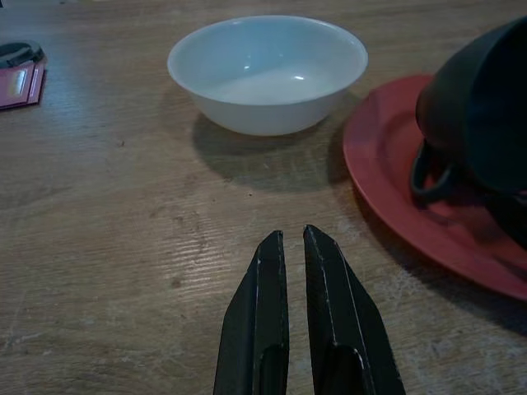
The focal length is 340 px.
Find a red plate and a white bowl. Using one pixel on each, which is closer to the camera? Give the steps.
Red plate: pixel (454, 230), depth ≈ 19.1 cm
White bowl: pixel (269, 74), depth ≈ 31.1 cm
Compare the depths: 19.1 < 31.1
Answer: red plate
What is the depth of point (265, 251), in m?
0.091
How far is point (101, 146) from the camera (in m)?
0.264
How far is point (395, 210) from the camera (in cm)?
19.2
